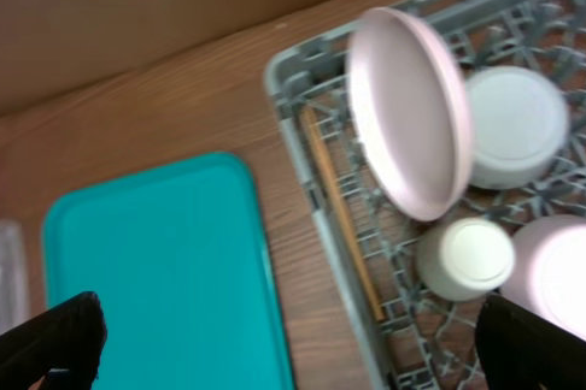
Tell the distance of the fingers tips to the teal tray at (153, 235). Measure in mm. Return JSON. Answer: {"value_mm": 445}
